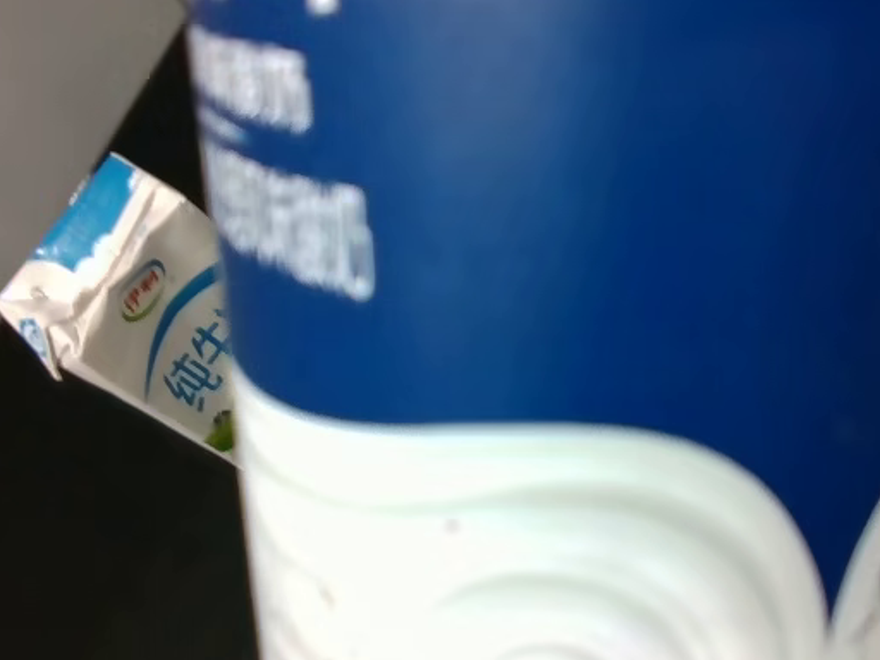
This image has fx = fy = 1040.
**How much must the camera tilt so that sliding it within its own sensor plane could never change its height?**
Around 34°.

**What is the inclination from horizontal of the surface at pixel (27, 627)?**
Around 0°.

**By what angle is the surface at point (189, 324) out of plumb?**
Around 3°.

